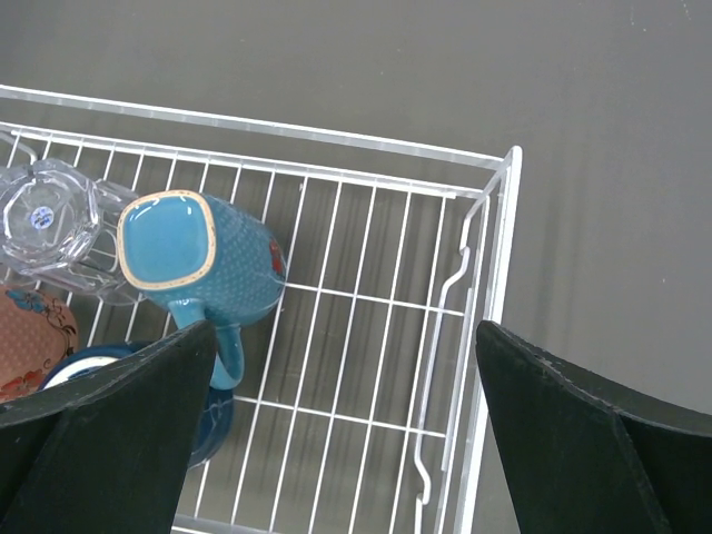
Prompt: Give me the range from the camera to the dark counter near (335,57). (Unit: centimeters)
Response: Close to 40 cm.

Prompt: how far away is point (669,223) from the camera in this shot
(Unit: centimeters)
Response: Its depth is about 36 cm.

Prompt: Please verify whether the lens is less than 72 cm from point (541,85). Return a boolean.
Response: True

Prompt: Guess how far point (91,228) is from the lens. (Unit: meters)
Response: 0.24 m.

